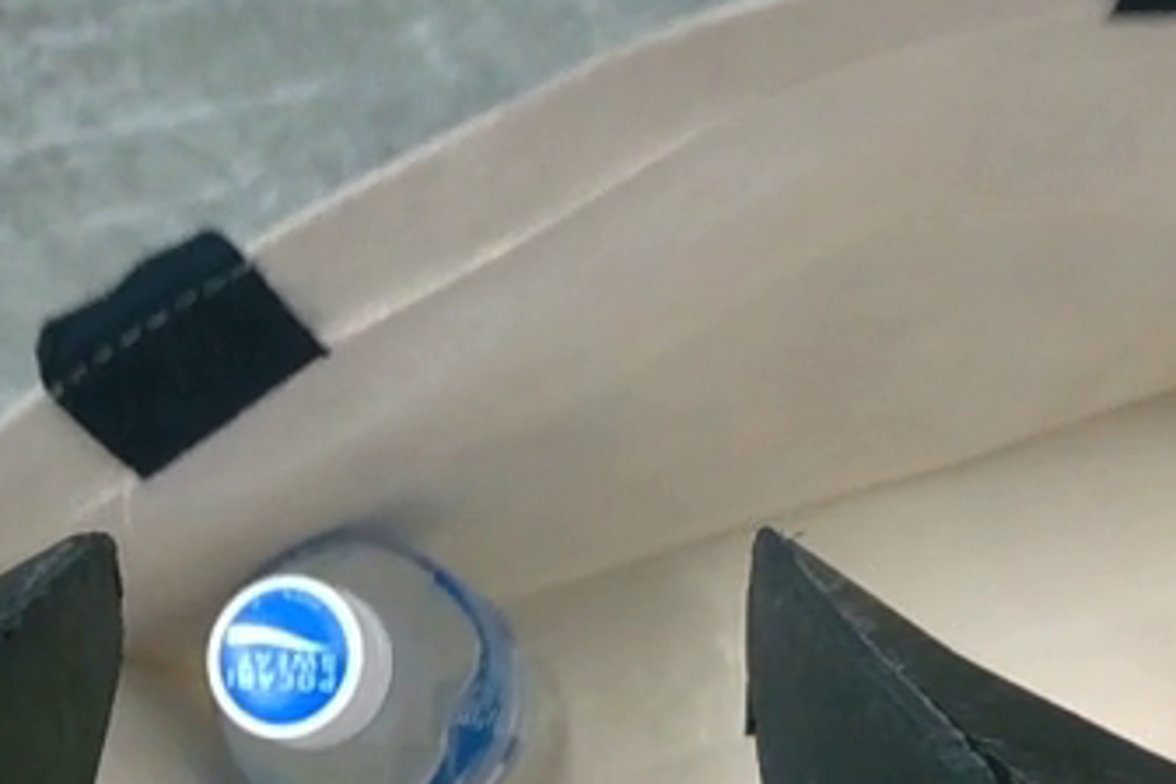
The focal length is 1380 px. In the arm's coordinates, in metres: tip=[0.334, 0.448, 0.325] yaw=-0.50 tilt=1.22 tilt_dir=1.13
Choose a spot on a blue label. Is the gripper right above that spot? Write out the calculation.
Blue label: pixel (281, 656)
Going straight down, the gripper lands at: (628, 774)
Gap right in the picture ≈ -0.047 m
Gap up in the picture ≈ 0.006 m
Picture right, in the arm's axes = (cos(yaw), sin(yaw)) = (cos(-0.50), sin(-0.50)) = (0.878, -0.479)
Picture up, in the arm's axes = (-sin(yaw), cos(yaw)) = (0.479, 0.878)
Move = gap right × picture right + gap up × picture up = -0.047 × (0.878, -0.479) + 0.006 × (0.479, 0.878) = (-0.038, 0.028) m
New position = tip + move = (0.334, 0.448) + (-0.038, 0.028) = (0.296, 0.476) m
Distance to move = √((-0.038)² + 0.028²) = 0.047 m
Lined up (within 0.02 m)? 0.047 ≥ 0.02, so no
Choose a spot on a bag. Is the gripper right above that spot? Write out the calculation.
Bag: pixel (1083, 264)
Going straight down, the gripper lands at: (628, 774)
Gap right in the picture ≈ 0.118 m
Gap up in the picture ≈ 0.101 m
Picture right, in the arm's axes = (cos(yaw), sin(yaw)) = (cos(-0.50), sin(-0.50)) = (0.878, -0.479)
Picture up, in the arm's axes = (-sin(yaw), cos(yaw)) = (0.479, 0.878)
Move = gap right × picture right + gap up × picture up = 0.118 × (0.878, -0.479) + 0.101 × (0.479, 0.878) = (0.152, 0.032) m
New position = tip + move = (0.334, 0.448) + (0.152, 0.032) = (0.486, 0.480) m
Distance to move = √(0.152² + 0.032²) = 0.155 m
Lined up (within 0.02 m)? 0.155 ≥ 0.02, so no
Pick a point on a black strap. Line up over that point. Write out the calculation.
Black strap: pixel (162, 358)
Going straight down, the gripper lands at: (628, 774)
Gap right in the picture ≈ -0.054 m
Gap up in the picture ≈ 0.046 m
Picture right, in the arm's axes = (cos(yaw), sin(yaw)) = (cos(-0.50), sin(-0.50)) = (0.878, -0.479)
Picture up, in the arm's axes = (-sin(yaw), cos(yaw)) = (0.479, 0.878)
Move = gap right × picture right + gap up × picture up = -0.054 × (0.878, -0.479) + 0.046 × (0.479, 0.878) = (-0.025, 0.066) m
New position = tip + move = (0.334, 0.448) + (-0.025, 0.066) = (0.309, 0.514) m
Distance to move = √((-0.025)² + 0.066²) = 0.071 m
Lined up before the move (within 0.02 m)? 0.071 ≥ 0.02, so no
